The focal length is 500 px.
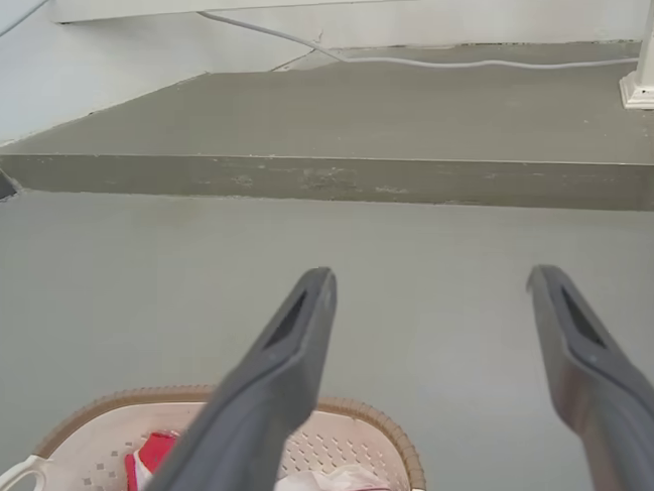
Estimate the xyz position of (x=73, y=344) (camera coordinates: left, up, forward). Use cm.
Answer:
(29.5, -11.7, 63.7)

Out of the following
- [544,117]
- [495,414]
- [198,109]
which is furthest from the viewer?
[198,109]

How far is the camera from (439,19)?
81.9 cm

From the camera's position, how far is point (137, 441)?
41.4cm

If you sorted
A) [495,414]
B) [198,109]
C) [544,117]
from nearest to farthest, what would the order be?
[495,414] → [544,117] → [198,109]

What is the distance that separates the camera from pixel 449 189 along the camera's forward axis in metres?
0.62

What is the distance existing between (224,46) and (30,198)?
410 millimetres

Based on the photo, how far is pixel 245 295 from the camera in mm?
621

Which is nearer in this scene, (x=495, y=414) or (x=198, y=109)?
(x=495, y=414)

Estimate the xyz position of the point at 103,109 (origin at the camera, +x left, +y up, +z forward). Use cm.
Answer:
(37.7, 23.4, 91.4)

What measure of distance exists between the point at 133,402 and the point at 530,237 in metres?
0.44

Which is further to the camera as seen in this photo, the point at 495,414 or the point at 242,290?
the point at 242,290

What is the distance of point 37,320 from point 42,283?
0.07 m

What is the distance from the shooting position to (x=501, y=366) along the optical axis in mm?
463

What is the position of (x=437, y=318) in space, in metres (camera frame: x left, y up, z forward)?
(-0.120, -0.079, 0.522)

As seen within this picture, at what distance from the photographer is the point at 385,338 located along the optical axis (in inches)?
20.64

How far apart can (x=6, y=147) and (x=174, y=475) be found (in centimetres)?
96.8

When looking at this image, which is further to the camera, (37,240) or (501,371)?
(37,240)

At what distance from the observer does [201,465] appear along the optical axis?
0.07 m

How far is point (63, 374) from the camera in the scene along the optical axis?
0.60 metres

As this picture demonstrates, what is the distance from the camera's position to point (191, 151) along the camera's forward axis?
751mm

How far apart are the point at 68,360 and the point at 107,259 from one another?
0.527 ft
